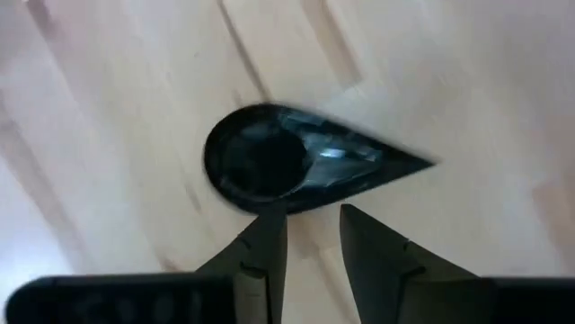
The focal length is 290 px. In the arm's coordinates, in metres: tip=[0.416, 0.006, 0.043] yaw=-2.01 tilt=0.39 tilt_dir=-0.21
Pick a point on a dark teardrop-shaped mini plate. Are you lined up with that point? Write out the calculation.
Dark teardrop-shaped mini plate: pixel (296, 162)
Going straight down, the gripper lands at: (317, 207)
Offset right in the image ≈ -0.009 m
Offset up in the image ≈ 0.021 m
Image right, in the arm's axes = (cos(yaw), sin(yaw)) = (cos(-2.01), sin(-2.01)) = (-0.425, -0.905)
Image up, in the arm's axes = (-sin(yaw), cos(yaw)) = (0.905, -0.425)
Move = offset right · image right + offset up · image up = -0.009 · (-0.425, -0.905) + 0.021 · (0.905, -0.425) = (0.023, -0.001) m
Target = tip + move = (0.416, 0.006) + (0.023, -0.001) = (0.439, 0.005) m
Length of the move = √(0.023² + (-0.001)²) = 0.023 m
Lined up (within 0.02 m)? 0.023 ≥ 0.02, so no
